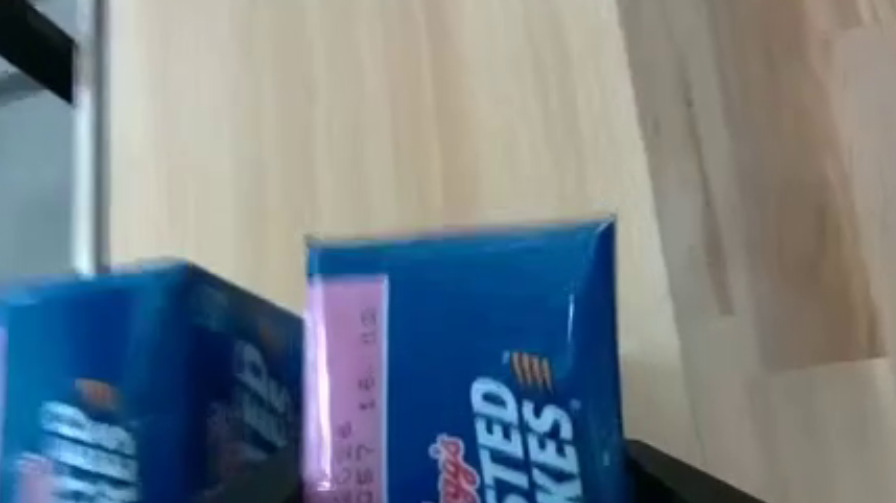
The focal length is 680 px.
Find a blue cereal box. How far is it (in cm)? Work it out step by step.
Position in the image: (466, 497)
Opposite edges: (304, 479), (623, 470)
Size in pixels = sqrt((623 - 304)^2 + (479 - 470)^2) = 319 px
Physical size: about 4.0 cm
Depth = focal length * physical size / size in pixels = 680 * 4.0 / 319 = 8.5 cm
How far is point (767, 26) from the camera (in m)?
0.249
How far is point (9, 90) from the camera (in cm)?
153.6
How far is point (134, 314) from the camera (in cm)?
10.0
